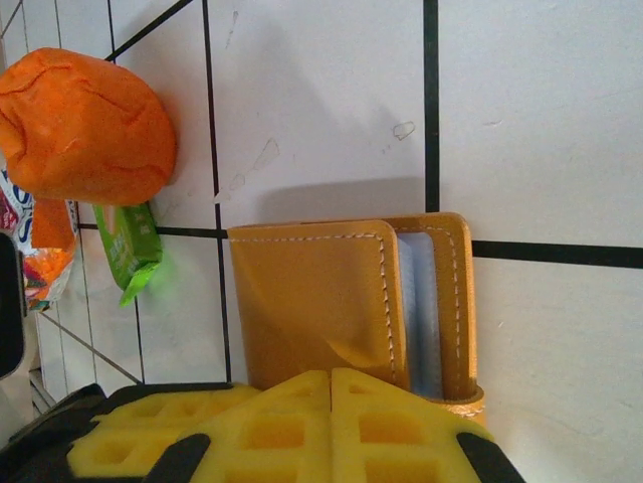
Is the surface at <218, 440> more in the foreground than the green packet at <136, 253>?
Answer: Yep
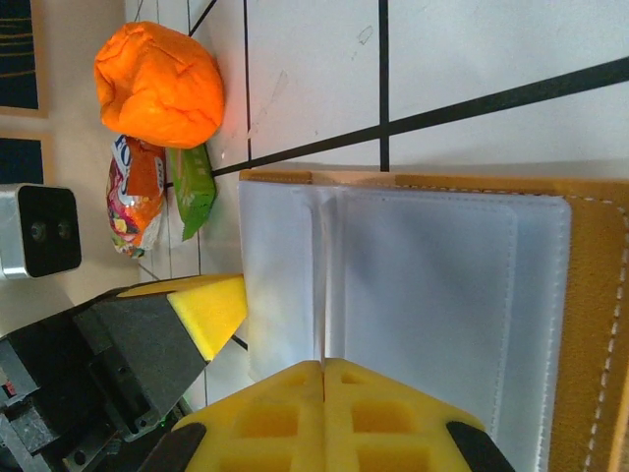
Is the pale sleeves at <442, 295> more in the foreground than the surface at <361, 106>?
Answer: Yep
